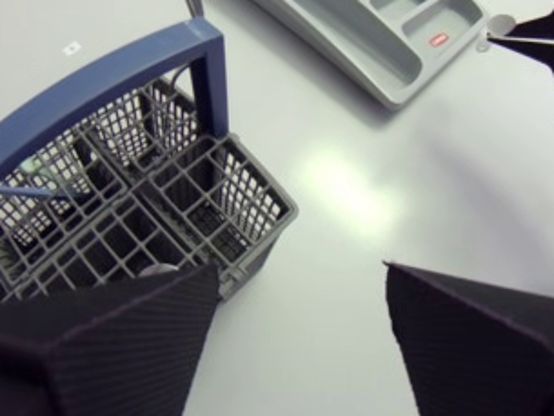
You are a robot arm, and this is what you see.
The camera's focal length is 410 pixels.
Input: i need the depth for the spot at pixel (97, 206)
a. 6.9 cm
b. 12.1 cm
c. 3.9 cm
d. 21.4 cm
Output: d. 21.4 cm
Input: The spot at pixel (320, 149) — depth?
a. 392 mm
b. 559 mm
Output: a. 392 mm
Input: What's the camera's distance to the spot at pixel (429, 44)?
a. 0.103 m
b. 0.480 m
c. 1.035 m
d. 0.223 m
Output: b. 0.480 m
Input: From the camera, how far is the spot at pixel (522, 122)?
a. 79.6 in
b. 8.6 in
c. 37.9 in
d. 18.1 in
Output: d. 18.1 in
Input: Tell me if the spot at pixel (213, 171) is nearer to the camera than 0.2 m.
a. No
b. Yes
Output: a. No
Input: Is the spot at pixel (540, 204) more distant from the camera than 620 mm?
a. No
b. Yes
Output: a. No
